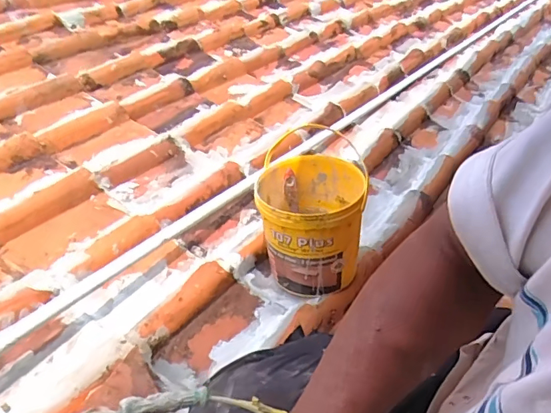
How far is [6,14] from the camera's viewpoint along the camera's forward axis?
1.520 metres

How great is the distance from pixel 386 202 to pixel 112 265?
2.085ft

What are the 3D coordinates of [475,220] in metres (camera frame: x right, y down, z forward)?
(0.125, 0.009, 0.290)

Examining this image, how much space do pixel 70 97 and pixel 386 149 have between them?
84.1 centimetres

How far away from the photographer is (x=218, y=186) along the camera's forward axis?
1.042 m

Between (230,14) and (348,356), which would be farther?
(230,14)

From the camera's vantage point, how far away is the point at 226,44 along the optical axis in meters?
1.687

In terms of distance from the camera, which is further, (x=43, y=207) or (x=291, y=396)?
(x=43, y=207)

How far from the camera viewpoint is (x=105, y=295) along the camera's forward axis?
2.738 feet

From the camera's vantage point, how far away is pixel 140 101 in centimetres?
131.1

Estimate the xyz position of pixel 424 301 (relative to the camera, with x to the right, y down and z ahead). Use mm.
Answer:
(111, 71, 348)

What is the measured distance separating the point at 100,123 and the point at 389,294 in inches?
39.24

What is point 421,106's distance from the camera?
4.961 feet

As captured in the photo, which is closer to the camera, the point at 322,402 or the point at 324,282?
the point at 322,402

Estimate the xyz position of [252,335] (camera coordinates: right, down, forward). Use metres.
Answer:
(-0.037, 0.213, 0.793)

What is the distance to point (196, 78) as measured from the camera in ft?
4.800

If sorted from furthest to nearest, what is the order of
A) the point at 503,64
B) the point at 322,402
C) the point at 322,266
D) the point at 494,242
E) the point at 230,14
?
the point at 503,64 → the point at 230,14 → the point at 322,266 → the point at 322,402 → the point at 494,242

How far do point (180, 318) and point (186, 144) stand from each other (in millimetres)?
512

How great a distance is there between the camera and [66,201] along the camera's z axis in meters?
0.952

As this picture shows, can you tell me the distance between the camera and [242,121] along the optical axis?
1.295 meters

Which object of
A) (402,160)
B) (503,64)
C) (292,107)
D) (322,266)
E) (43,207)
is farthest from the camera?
(503,64)

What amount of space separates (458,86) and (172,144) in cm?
114.9

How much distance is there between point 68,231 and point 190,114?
53.2cm
